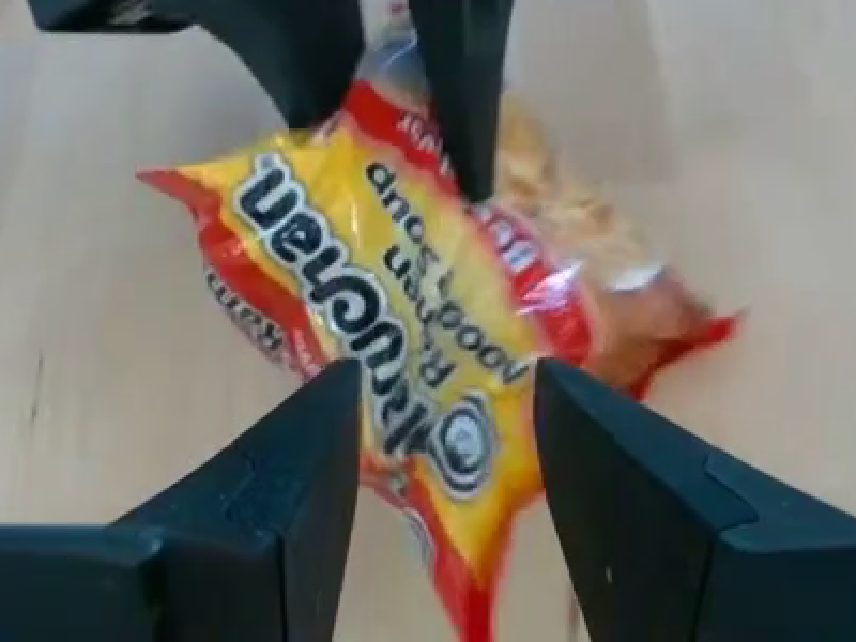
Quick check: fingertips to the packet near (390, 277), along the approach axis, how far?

3.9 centimeters

